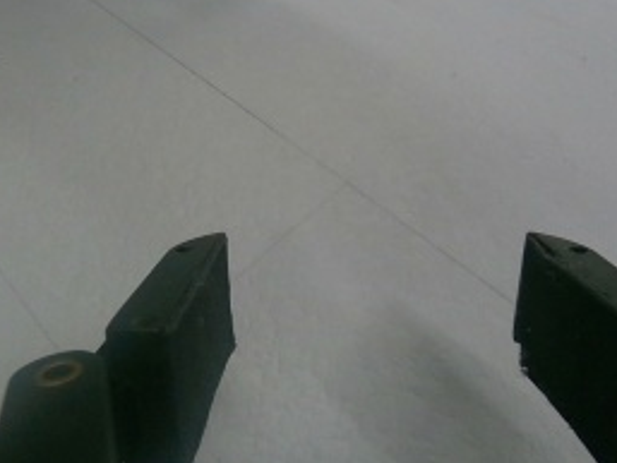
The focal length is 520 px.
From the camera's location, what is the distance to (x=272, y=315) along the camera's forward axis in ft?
0.467

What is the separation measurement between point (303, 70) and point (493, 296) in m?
0.109

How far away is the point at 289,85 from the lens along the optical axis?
192 mm

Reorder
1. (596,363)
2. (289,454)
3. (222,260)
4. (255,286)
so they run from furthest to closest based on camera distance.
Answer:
1. (255,286)
2. (289,454)
3. (222,260)
4. (596,363)

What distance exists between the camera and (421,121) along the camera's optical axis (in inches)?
6.93

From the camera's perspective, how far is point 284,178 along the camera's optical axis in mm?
168

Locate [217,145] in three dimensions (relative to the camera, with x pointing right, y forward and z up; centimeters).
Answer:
(-3.1, 17.9, 2.9)

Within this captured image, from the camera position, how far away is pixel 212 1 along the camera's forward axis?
22.5 cm

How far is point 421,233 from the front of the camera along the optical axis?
0.498 ft

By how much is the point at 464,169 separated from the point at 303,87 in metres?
0.066

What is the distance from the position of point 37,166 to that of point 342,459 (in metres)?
0.140

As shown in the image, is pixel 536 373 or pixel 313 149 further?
pixel 313 149

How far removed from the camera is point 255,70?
0.198 meters

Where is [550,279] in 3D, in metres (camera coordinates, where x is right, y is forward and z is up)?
(0.040, 0.084, -0.008)

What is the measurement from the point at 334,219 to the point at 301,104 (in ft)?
0.168

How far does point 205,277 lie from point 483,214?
9.8 cm

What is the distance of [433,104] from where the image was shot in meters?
0.180

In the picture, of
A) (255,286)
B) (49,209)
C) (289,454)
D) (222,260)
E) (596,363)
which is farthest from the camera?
(49,209)

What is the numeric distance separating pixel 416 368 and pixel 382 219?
0.152ft

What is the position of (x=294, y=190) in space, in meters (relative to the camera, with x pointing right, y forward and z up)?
(-0.004, 0.165, 0.013)

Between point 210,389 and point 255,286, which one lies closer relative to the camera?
point 210,389

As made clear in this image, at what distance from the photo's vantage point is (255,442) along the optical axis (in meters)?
0.124

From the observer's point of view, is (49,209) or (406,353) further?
(49,209)
